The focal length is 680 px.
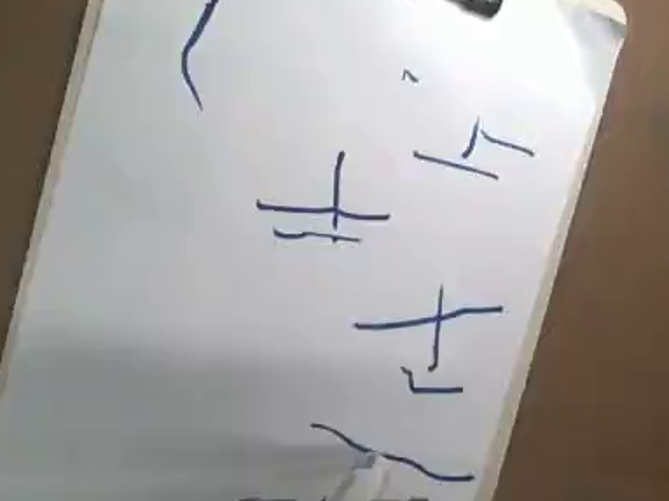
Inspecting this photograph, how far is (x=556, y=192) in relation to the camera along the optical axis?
1.019ft

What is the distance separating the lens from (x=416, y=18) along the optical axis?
0.974 feet

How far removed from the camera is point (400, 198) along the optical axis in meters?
0.30

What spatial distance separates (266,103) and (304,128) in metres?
0.02

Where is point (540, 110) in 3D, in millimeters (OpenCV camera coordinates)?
(93, -63, 308)

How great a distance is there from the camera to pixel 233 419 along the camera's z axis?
0.29m

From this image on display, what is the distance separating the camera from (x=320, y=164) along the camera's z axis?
291mm

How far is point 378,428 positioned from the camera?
0.975 feet

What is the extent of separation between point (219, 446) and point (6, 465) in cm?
8.4

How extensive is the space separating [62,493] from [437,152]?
8.41 inches

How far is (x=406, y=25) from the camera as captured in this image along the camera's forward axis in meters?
0.30

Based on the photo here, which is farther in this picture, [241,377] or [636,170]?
[636,170]

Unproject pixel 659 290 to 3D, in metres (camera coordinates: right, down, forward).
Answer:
(0.160, 0.019, 0.322)

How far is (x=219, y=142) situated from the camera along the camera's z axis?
284 mm

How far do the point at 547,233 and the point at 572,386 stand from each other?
0.07 meters

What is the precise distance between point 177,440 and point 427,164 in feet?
0.52

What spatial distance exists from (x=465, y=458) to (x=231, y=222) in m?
0.15

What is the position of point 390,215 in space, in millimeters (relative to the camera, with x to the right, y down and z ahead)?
(25, -15, 297)

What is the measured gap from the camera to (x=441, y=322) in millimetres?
302

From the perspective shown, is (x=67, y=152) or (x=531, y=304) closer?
(x=67, y=152)
